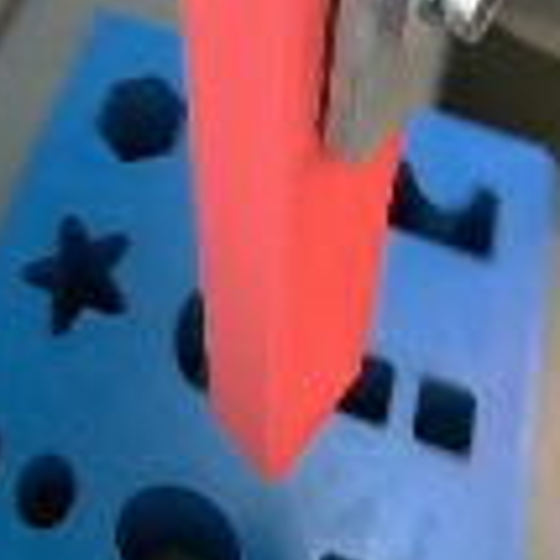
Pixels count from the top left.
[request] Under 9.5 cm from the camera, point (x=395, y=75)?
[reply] no
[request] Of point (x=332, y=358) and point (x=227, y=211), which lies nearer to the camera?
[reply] point (x=227, y=211)
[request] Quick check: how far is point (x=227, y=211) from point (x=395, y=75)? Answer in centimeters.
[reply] 4.7
